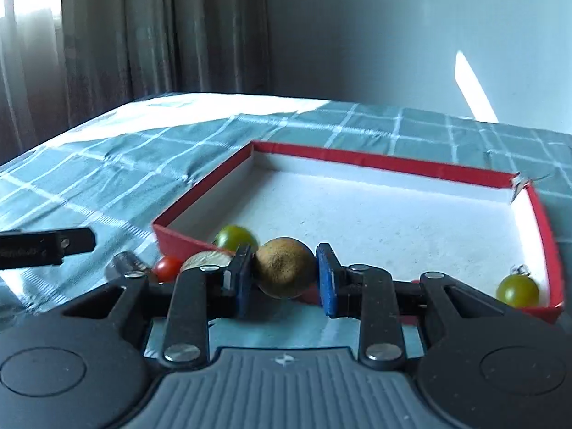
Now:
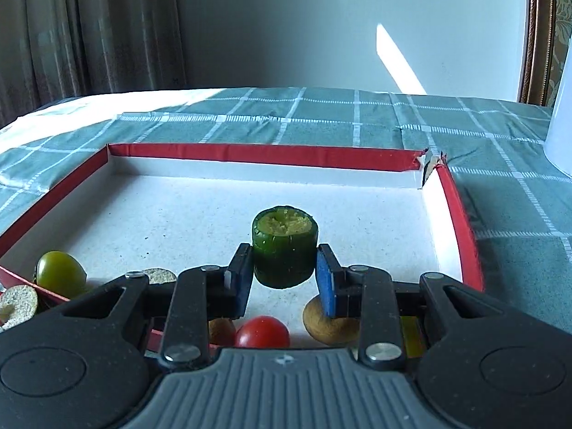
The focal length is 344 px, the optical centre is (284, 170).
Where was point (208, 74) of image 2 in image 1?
[291, 82]
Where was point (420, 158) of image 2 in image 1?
[513, 179]
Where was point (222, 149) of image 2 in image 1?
[360, 156]
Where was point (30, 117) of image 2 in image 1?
[135, 106]
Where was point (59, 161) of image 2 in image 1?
[187, 150]
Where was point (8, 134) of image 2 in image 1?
[114, 119]
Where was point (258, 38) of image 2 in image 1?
[344, 53]
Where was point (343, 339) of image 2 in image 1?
hidden
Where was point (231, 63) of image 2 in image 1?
[316, 74]
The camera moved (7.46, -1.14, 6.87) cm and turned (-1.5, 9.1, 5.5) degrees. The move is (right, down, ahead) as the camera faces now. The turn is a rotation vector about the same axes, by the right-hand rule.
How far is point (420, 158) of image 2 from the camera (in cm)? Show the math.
Match in image 1: (513, 179)
Lens distortion: too large to triangulate
Estimated depth: about 26.8 cm
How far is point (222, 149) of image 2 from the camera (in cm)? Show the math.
Match in image 1: (360, 156)
Lens distortion: small
Corrected for the turn = (360, 156) rotated by (1.5, -9.1, -5.5) degrees = (302, 143)
Shift in x = 302 - 222 = 80 px
Pixels from centre = 302 - 284 = 18 px
Depth = (focal length * move right - pixels from centre * move ahead) / shift = (344 * 7.46 - 18 * 6.87) / 80 = (2566.24 - 123.66) / 80 = 2442.58 / 80 = 30.5 cm
